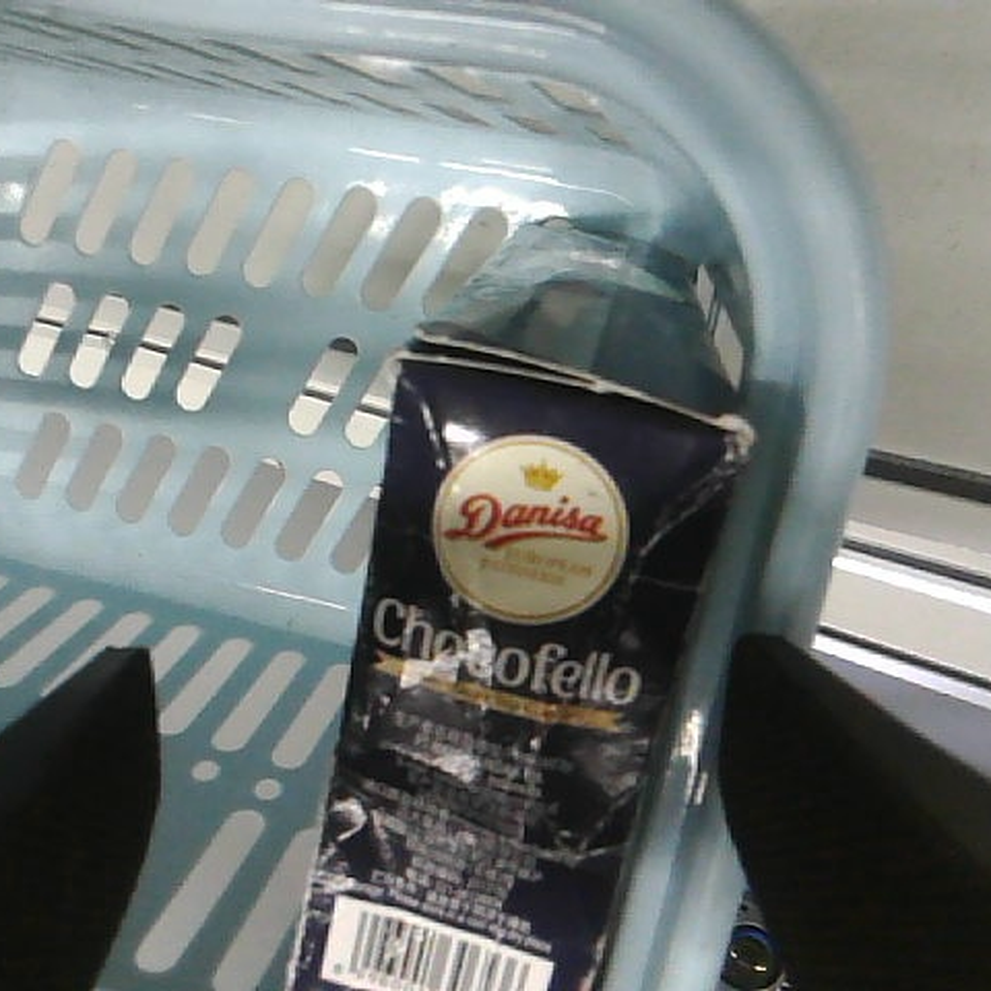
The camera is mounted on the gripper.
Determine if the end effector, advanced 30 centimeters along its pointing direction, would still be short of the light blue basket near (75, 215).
No.

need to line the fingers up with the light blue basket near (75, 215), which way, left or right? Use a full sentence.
To center on the light blue basket near (75, 215), the arm must translate left.

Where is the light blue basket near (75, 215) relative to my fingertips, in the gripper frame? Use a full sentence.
Measured from the fingertips in the tool frame, the light blue basket near (75, 215) lies 10.3 centimeters left, 3.2 centimeters up and 20.6 centimeters forward.

